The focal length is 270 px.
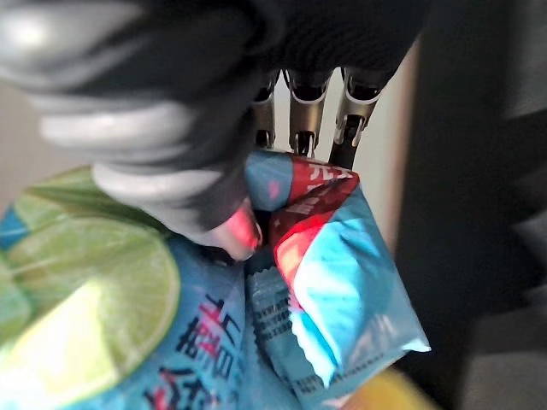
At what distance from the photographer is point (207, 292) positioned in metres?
0.086

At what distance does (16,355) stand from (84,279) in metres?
0.022

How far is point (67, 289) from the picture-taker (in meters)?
0.077

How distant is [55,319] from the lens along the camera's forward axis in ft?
0.231

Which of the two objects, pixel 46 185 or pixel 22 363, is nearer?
pixel 22 363

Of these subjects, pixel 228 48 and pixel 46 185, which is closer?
pixel 228 48

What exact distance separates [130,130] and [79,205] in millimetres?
52

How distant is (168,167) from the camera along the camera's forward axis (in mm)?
62

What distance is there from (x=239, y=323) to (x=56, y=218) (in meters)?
0.067

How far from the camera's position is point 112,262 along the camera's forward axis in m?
0.081

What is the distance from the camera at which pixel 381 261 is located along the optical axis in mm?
93

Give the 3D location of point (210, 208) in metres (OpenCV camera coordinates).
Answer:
(-0.014, -0.003, 0.076)

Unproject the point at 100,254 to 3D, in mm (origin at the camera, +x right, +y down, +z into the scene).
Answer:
(-49, 11, 82)

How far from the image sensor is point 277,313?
0.100 meters

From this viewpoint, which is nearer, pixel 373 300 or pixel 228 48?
pixel 228 48

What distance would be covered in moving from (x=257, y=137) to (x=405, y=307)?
0.098 meters

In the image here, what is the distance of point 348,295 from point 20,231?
103mm

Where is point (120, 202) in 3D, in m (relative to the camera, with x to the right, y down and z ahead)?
(-0.048, -0.005, 0.092)

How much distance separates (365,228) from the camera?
0.095 metres

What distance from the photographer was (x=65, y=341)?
6.8cm

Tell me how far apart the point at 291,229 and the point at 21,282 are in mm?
82
